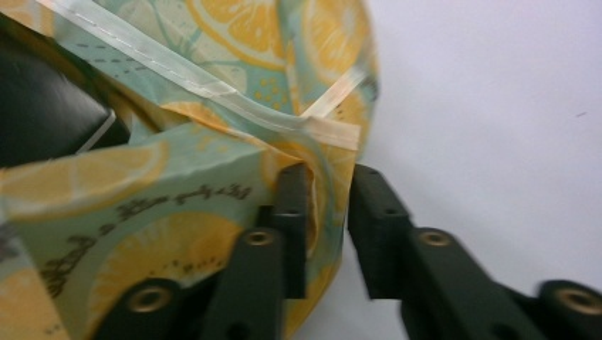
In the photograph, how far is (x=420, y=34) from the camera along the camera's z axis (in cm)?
18.4

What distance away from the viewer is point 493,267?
13.5 centimetres

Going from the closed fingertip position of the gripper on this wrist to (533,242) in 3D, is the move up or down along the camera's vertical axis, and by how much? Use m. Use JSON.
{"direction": "down", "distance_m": 0.028}

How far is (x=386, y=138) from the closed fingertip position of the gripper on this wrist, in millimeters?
57

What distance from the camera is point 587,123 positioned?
0.176m

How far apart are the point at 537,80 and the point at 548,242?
0.101 m

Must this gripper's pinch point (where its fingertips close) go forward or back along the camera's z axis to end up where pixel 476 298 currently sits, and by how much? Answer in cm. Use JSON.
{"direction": "back", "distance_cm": 6.1}

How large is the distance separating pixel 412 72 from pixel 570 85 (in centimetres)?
10.2

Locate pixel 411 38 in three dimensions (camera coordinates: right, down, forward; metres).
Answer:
(0.065, -0.077, 0.182)

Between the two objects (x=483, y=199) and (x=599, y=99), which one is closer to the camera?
(x=483, y=199)

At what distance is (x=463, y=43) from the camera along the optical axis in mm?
187

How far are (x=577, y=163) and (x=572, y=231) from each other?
41 mm

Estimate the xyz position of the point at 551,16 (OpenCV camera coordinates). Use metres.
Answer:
(0.171, -0.105, 0.210)

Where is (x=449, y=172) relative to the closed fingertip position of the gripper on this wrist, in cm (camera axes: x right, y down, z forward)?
(6.4, -0.5, 3.8)

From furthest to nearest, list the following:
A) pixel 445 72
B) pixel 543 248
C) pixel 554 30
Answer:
pixel 554 30, pixel 445 72, pixel 543 248

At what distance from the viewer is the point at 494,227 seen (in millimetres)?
142

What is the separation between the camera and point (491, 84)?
0.581ft

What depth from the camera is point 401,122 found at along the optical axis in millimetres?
158

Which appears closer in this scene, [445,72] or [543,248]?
[543,248]

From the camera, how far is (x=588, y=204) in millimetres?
154

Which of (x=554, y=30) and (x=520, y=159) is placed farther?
(x=554, y=30)

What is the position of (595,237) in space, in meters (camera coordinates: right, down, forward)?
(0.142, 0.033, 0.148)

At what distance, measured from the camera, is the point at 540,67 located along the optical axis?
18.8 cm

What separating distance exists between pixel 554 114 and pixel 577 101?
2.1 cm

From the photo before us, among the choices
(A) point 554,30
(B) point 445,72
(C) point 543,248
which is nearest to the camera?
(C) point 543,248

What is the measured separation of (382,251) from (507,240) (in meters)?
0.103

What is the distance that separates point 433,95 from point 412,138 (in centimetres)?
3.2
